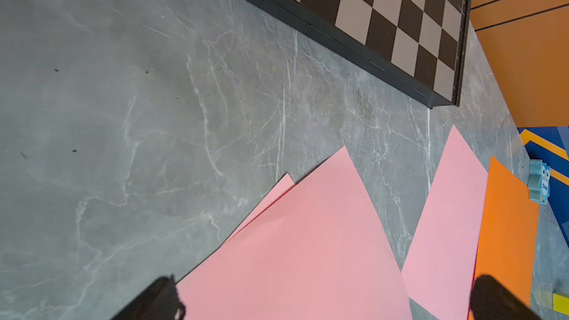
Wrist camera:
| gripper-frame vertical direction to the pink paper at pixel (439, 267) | down |
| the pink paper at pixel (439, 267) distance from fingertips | 13.6 inches |
